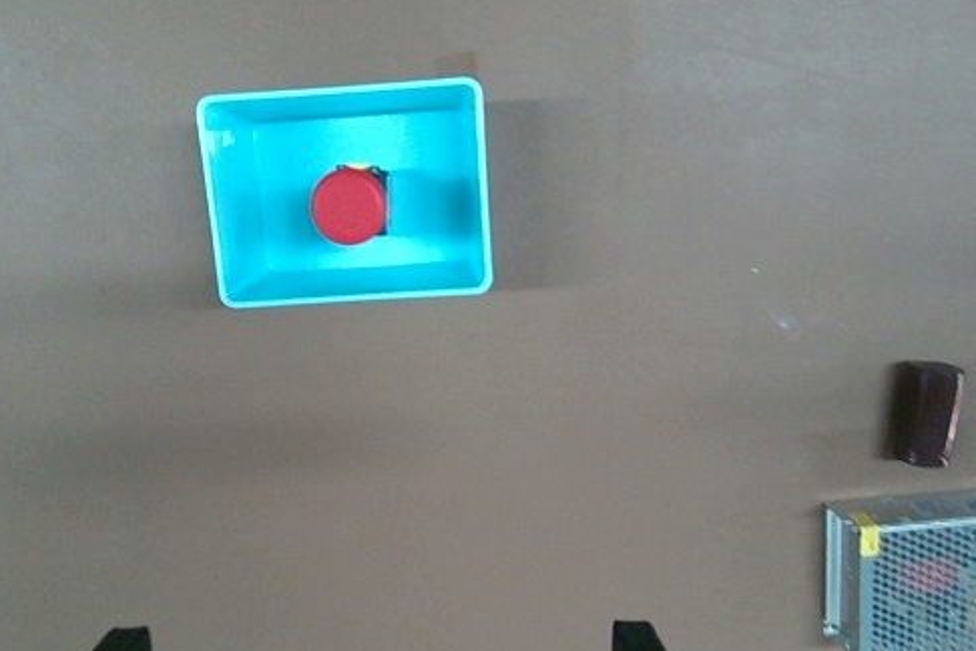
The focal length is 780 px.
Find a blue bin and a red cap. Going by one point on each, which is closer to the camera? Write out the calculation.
Blue bin: at (272, 143), depth: about 45.8 cm
Red cap: at (352, 207), depth: about 39.0 cm
Comparison: 39.0 < 45.8
Answer: red cap
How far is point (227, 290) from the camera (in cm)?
40.8
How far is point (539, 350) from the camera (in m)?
0.485
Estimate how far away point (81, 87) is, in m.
0.455
